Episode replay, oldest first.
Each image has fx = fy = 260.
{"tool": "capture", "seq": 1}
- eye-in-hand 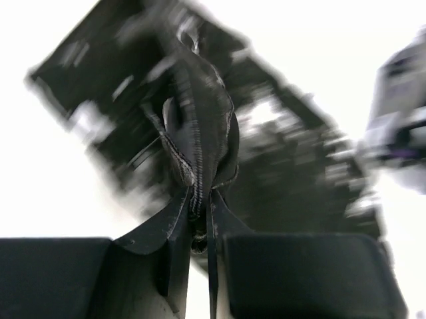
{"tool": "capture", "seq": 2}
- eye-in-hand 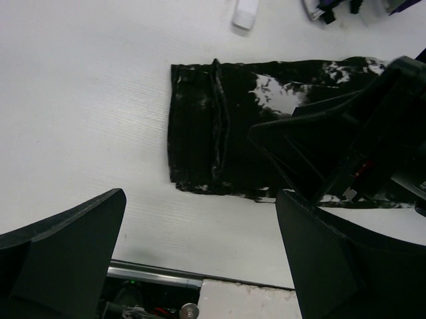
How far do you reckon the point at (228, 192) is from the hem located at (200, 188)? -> approximately 1.6in
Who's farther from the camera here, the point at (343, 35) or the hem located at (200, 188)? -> the point at (343, 35)
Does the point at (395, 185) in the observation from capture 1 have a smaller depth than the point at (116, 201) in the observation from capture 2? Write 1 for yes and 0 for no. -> 0
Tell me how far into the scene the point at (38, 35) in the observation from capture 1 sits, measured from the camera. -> approximately 8.6in
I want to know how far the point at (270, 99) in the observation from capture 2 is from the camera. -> approximately 14.4in
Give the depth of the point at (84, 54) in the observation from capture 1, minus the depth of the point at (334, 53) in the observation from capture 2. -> -8.4in
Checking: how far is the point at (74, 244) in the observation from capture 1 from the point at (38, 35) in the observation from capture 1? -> approximately 10.0in
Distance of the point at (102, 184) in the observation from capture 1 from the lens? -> approximately 10.1in
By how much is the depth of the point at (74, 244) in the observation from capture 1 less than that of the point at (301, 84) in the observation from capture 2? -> 13.5in
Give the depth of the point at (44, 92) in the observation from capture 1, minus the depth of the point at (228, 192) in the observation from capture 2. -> -5.0in
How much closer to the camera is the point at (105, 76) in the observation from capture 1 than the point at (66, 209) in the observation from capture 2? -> 5.4in
